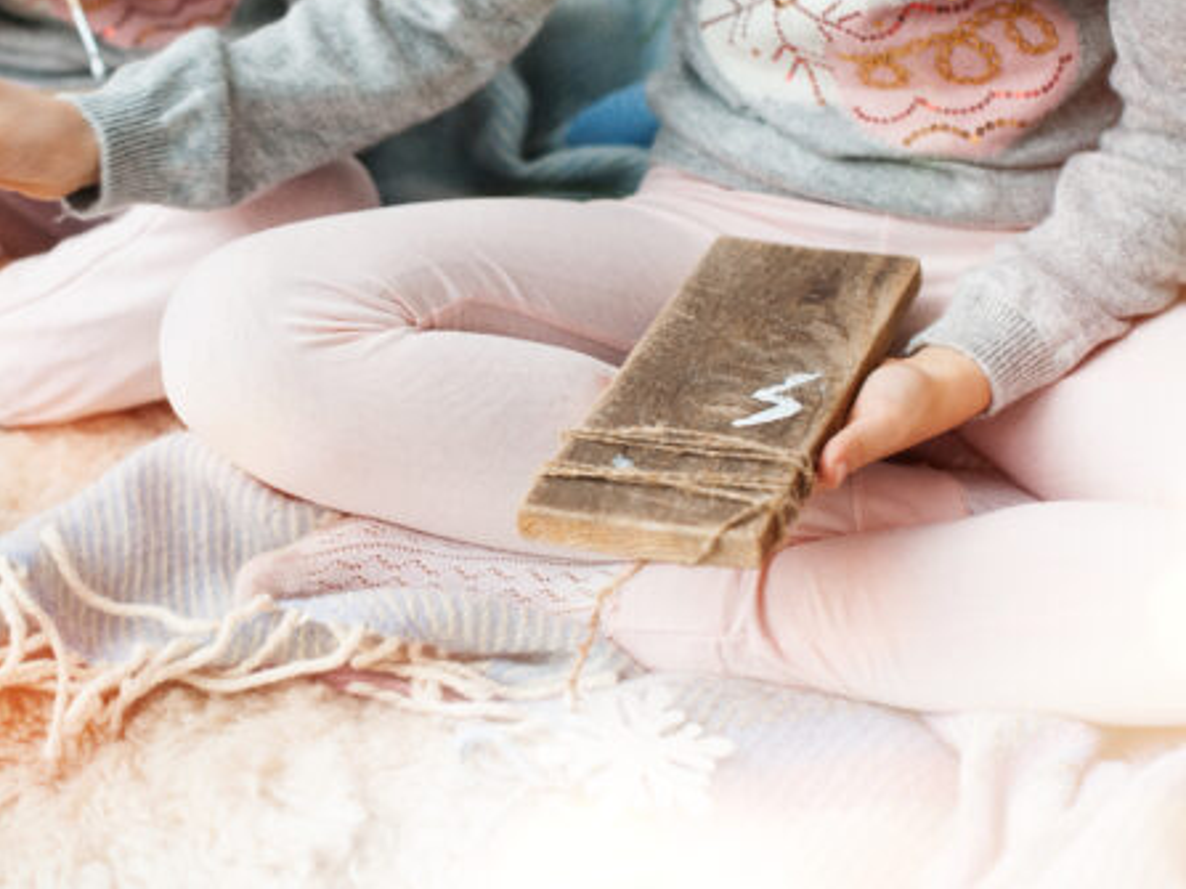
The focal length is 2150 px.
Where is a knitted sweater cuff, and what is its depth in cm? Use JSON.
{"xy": [993, 343], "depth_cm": 115.6}
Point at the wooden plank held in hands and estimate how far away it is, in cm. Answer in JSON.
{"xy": [725, 410], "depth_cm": 107.4}
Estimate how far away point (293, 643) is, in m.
1.201
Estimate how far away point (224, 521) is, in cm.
127.6
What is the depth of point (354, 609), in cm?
120.9
